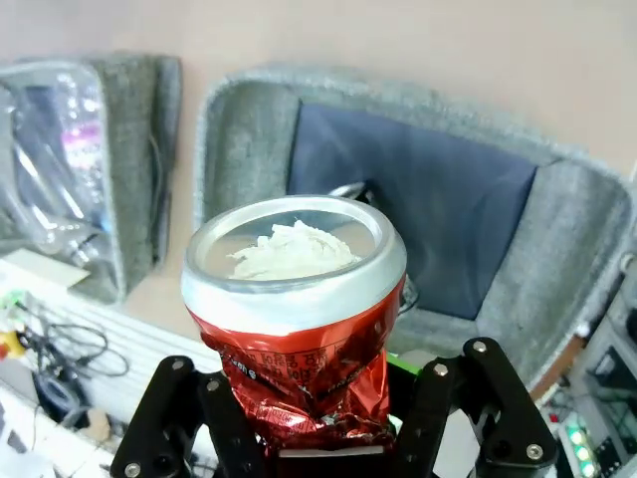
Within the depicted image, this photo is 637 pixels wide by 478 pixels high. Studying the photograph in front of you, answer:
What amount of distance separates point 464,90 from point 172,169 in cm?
26.7

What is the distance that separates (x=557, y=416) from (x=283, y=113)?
1789 mm

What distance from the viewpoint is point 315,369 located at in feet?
0.30

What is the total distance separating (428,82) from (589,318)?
4.891 ft

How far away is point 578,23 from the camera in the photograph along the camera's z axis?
0.699 ft

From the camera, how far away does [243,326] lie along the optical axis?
86 mm

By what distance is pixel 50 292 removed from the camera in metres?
0.31

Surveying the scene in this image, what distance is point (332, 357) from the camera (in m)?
0.09

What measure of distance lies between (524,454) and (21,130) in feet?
1.70

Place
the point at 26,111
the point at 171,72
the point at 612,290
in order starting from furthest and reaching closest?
the point at 612,290, the point at 26,111, the point at 171,72

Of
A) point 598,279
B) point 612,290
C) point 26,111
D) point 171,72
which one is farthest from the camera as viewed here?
point 612,290

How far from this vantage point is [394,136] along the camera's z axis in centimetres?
27.7

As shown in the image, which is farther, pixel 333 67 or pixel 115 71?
pixel 333 67

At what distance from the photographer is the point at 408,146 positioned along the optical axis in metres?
0.28

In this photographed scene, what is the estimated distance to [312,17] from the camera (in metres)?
0.25

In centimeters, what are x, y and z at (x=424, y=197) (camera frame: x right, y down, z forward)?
(8.9, -4.1, 29.5)

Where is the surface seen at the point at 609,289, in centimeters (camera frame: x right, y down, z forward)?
(121.6, 17.7, 116.3)

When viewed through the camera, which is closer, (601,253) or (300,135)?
(601,253)

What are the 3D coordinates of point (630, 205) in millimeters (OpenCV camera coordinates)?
(199, -26, 169)

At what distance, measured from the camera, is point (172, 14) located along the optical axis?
0.26m

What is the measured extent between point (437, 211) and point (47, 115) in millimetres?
421

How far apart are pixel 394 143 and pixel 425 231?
0.08 metres

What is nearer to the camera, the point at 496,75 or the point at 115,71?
the point at 115,71
